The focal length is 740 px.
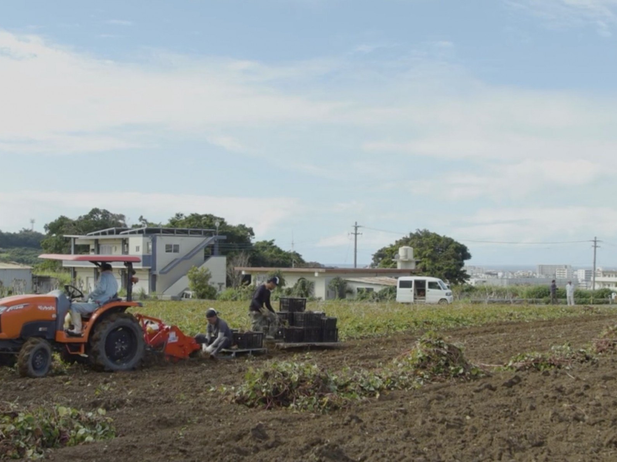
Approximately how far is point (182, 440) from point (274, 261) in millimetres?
59926

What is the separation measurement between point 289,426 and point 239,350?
557 centimetres

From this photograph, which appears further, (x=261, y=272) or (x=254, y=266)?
(x=254, y=266)

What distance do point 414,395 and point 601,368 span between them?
3.69 meters

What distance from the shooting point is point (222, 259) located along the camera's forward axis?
56.1 m

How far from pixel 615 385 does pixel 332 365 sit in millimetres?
4304

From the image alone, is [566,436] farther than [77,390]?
No

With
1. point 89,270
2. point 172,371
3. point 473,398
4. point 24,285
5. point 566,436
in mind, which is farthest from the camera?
point 89,270

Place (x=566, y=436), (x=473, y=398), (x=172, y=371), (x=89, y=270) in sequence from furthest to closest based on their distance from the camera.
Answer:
(x=89, y=270) → (x=172, y=371) → (x=473, y=398) → (x=566, y=436)

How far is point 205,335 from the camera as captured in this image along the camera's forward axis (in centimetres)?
1300

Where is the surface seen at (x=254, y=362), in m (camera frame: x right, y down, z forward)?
(-0.89, 2.17, 12.22)

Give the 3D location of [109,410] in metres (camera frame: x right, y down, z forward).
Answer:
(-2.19, 1.98, 8.18)

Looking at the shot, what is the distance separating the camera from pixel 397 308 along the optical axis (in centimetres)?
2774

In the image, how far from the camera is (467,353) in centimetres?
1391

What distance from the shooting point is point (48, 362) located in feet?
35.1

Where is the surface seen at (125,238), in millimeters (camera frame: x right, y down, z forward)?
(-13466, 556, 54622)

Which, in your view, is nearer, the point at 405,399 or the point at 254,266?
the point at 405,399

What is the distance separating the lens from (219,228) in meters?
66.6

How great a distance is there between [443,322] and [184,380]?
12694mm

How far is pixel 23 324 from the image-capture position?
10.7 m

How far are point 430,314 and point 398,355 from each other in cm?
1110

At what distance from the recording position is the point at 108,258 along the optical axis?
37.4 ft

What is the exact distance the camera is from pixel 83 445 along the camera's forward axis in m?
6.56
